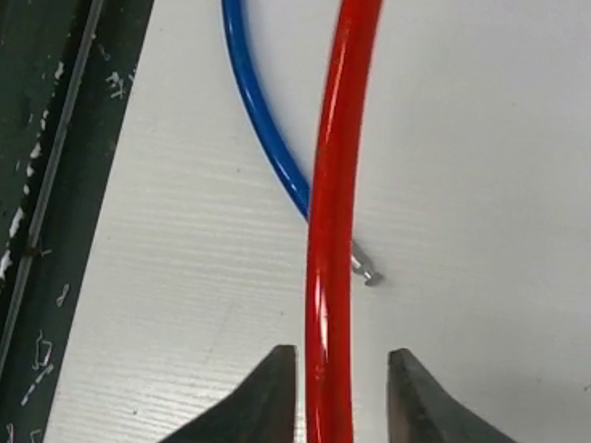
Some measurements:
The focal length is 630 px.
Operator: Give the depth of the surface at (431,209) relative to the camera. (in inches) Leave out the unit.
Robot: 12.6
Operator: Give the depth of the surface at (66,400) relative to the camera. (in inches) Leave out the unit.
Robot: 12.7
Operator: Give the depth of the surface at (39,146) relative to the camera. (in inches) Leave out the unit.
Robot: 14.6
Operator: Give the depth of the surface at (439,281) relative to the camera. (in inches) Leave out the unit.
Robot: 12.2
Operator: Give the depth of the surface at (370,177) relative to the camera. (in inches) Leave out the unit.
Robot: 13.1
